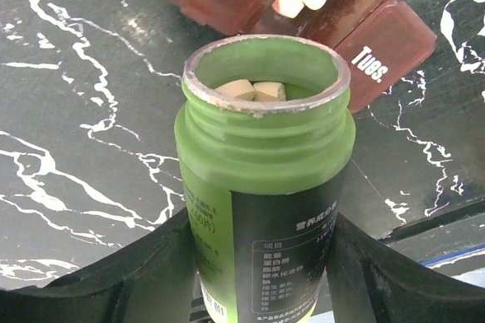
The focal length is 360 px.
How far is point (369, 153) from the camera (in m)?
0.197
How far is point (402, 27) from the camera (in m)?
0.111
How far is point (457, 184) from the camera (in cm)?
23.2
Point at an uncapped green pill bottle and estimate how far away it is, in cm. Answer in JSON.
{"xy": [262, 160], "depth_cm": 8.4}
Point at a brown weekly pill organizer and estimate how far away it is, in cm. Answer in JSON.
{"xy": [372, 50], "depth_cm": 11.7}
